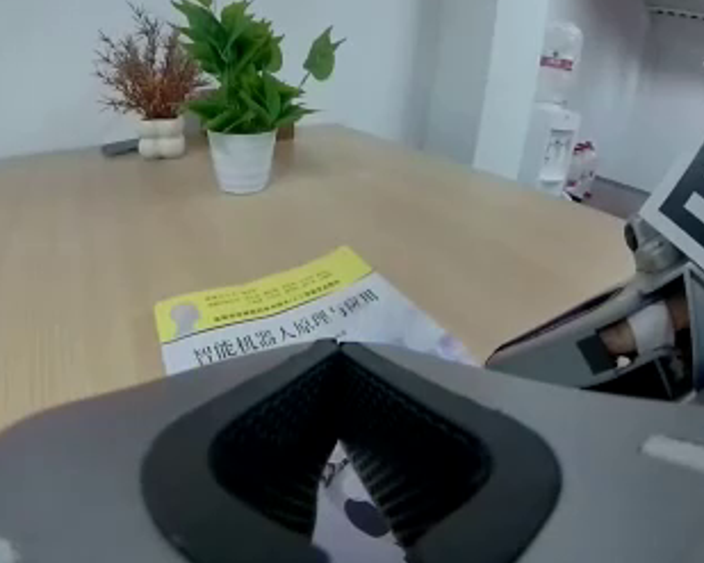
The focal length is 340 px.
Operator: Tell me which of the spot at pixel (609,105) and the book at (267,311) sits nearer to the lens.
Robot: the book at (267,311)
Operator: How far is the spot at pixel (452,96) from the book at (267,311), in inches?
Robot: 51.5 in
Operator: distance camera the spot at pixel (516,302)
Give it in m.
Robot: 0.341 m
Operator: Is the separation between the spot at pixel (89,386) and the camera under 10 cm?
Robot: no
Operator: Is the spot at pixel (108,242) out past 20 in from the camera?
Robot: no
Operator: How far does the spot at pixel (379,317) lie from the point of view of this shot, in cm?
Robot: 28.0 cm
